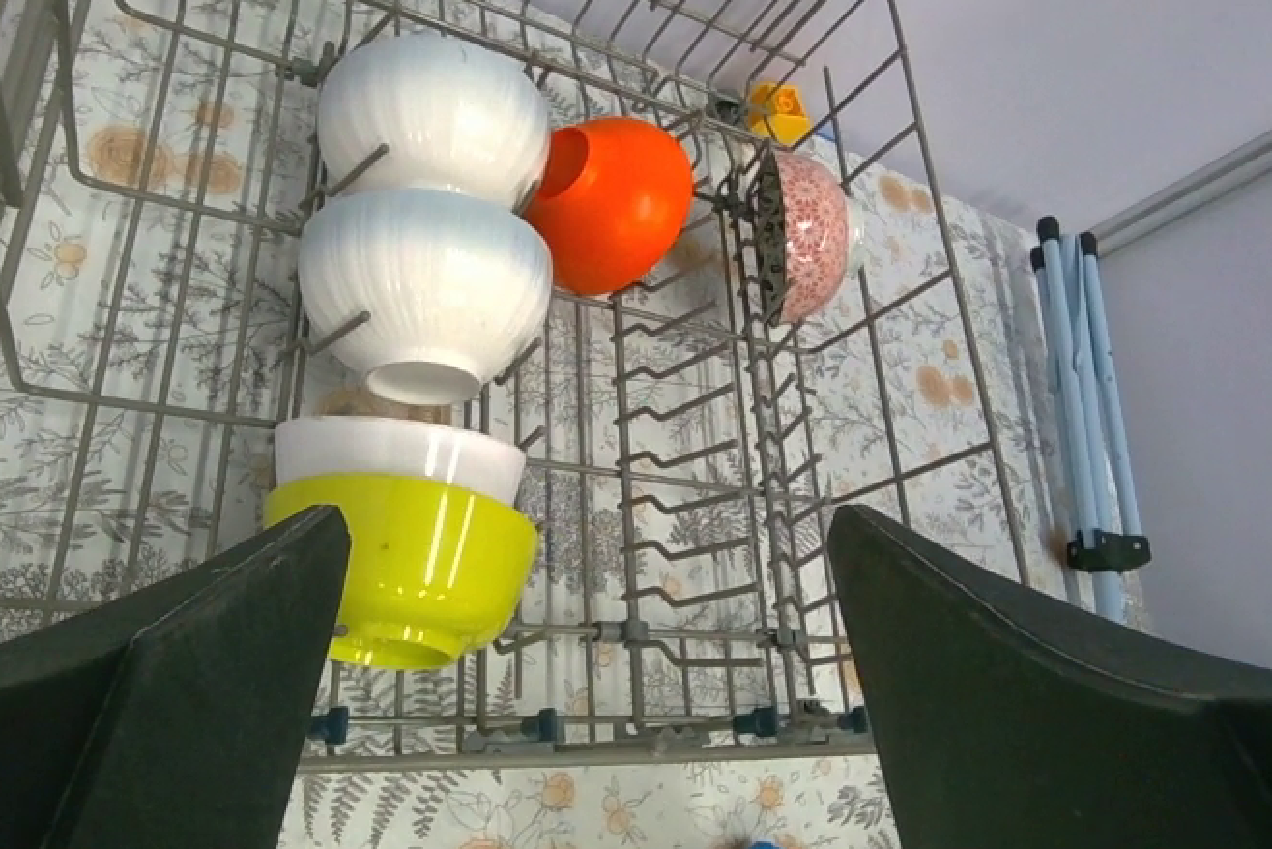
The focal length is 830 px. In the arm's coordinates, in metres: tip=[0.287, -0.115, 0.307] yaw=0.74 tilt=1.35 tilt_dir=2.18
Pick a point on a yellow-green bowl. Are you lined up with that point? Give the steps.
Yellow-green bowl: at (445, 544)
Where the gripper would land if it went straight down: (280, 684)
Offset right in the image ≈ 0.028 m
Offset up in the image ≈ 0.038 m
Image right, in the arm's axes = (cos(yaw), sin(yaw)) = (cos(0.74), sin(0.74)) = (0.738, 0.674)
Image up, in the arm's axes = (-sin(yaw), cos(yaw)) = (-0.674, 0.738)
Move = offset right × image right + offset up × image up = 0.028 × (0.738, 0.674) + 0.038 × (-0.674, 0.738) = (-0.005, 0.047) m
New position = tip + move = (0.287, -0.115) + (-0.005, 0.047) = (0.282, -0.068) m
Distance to move = √((-0.005)² + 0.047²) = 0.047 m
Lined up (within 0.02 m)? 0.047 ≥ 0.02, so no
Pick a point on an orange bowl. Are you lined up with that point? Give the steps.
Orange bowl: at (609, 205)
Where the gripper would land if it went straight down: (280, 684)
Offset right in the image ≈ 0.116 m
Offset up in the image ≈ 0.249 m
Image right, in the arm's axes = (cos(yaw), sin(yaw)) = (cos(0.74), sin(0.74)) = (0.738, 0.674)
Image up, in the arm's axes = (-sin(yaw), cos(yaw)) = (-0.674, 0.738)
Move = offset right × image right + offset up × image up = 0.116 × (0.738, 0.674) + 0.249 × (-0.674, 0.738) = (-0.082, 0.262) m
New position = tip + move = (0.287, -0.115) + (-0.082, 0.262) = (0.205, 0.147) m
Distance to move = √((-0.082)² + 0.262²) = 0.275 m
Lined up (within 0.02 m)? 0.275 ≥ 0.02, so no
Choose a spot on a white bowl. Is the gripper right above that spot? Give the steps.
White bowl: at (428, 93)
Where the gripper would land if it went straight down: (280, 684)
Offset right in the image ≈ 0.001 m
Offset up in the image ≈ 0.243 m
Image right, in the arm's axes = (cos(yaw), sin(yaw)) = (cos(0.74), sin(0.74)) = (0.738, 0.674)
Image up, in the arm's axes = (-sin(yaw), cos(yaw)) = (-0.674, 0.738)
Move = offset right × image right + offset up × image up = 0.001 × (0.738, 0.674) + 0.243 × (-0.674, 0.738) = (-0.163, 0.180) m
New position = tip + move = (0.287, -0.115) + (-0.163, 0.180) = (0.124, 0.065) m
Distance to move = √((-0.163)² + 0.180²) = 0.243 m
Lined up (within 0.02 m)? 0.243 ≥ 0.02, so no
